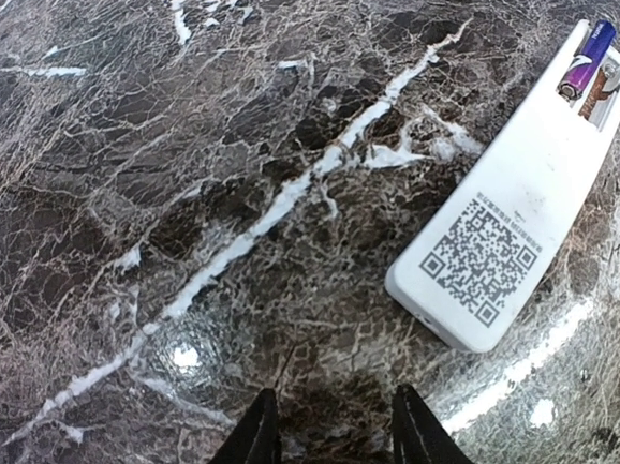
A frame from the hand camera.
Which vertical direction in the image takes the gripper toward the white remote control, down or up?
Up
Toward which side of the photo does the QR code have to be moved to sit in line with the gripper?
Left
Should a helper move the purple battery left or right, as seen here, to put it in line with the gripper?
Left
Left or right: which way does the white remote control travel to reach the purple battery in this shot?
Right
